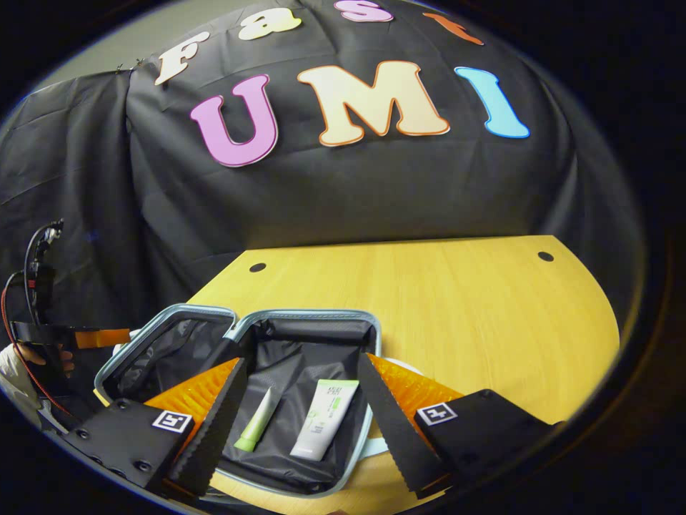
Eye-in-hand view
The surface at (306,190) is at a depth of 63 cm.
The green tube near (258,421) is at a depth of 22 cm.
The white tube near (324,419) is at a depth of 22 cm.
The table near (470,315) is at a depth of 39 cm.
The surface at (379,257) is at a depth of 64 cm.
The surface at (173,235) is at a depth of 70 cm.
